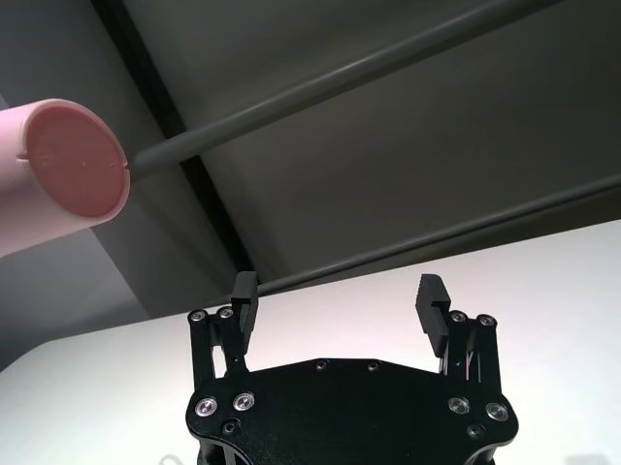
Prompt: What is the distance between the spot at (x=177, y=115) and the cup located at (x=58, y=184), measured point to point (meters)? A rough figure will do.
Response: 0.91 m.

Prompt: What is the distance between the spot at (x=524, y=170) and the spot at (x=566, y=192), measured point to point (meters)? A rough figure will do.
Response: 0.18 m.

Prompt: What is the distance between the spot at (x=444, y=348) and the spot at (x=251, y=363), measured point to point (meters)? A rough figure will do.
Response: 0.32 m.

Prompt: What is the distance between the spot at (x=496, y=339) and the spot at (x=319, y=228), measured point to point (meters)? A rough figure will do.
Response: 0.87 m.

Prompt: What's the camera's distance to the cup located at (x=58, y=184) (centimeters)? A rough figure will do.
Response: 15 cm.

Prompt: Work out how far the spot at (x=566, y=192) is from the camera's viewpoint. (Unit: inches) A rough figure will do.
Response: 28 in.

